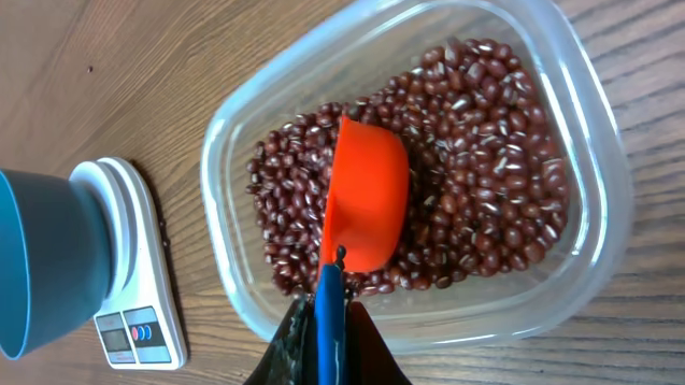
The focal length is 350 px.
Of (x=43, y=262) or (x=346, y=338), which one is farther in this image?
(x=43, y=262)

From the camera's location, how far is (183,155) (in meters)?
0.314

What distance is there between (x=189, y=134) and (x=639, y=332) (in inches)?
12.61

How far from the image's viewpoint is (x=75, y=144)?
1.516ft

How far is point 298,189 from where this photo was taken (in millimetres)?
171

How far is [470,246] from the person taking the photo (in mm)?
134

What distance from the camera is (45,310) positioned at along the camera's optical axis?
0.264m

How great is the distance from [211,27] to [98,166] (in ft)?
0.576

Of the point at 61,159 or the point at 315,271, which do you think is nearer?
the point at 315,271

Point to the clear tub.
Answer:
[600,160]

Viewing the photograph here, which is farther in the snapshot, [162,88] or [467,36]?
[162,88]

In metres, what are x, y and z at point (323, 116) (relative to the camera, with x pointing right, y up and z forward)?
(-0.009, 0.036, 0.167)

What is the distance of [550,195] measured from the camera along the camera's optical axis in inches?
4.63

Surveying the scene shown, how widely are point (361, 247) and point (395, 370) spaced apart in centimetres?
6.9

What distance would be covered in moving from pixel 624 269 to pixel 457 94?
96 millimetres

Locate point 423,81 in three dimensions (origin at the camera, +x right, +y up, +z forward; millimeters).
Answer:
(33, 46, 145)

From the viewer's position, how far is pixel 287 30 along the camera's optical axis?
0.234 metres

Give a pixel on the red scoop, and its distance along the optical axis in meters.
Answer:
[368,193], 0.125 meters

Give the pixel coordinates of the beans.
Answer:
[483,160]

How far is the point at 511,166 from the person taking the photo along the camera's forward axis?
4.84 inches
